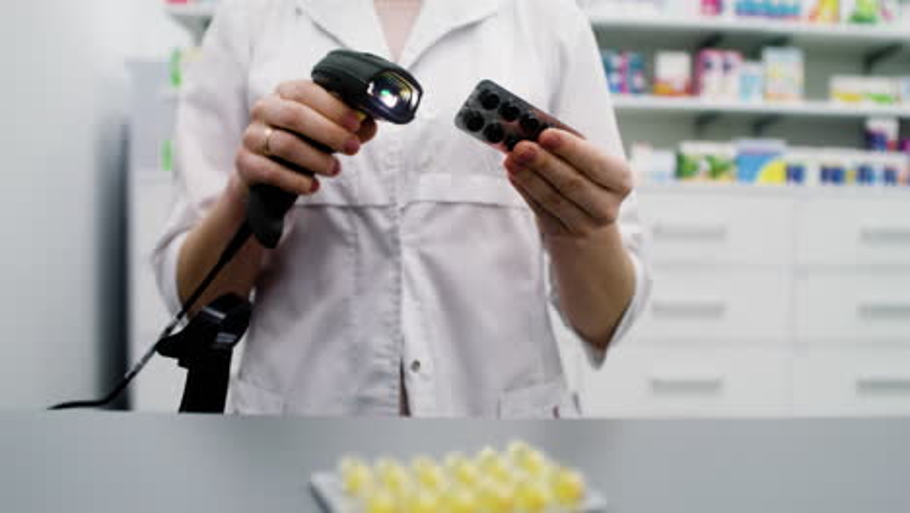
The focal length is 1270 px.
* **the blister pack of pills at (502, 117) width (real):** 41 mm.
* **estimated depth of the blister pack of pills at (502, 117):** 869 mm.
